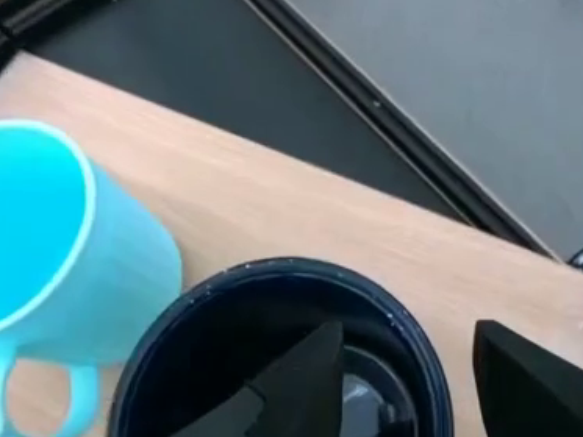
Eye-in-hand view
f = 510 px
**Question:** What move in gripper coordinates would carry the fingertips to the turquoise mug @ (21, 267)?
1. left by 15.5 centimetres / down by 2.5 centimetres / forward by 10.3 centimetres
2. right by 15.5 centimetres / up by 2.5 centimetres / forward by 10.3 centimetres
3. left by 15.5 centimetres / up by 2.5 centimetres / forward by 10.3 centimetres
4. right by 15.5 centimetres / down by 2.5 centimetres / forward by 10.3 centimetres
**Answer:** 1

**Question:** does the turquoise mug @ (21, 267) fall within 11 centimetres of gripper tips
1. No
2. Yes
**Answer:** 1

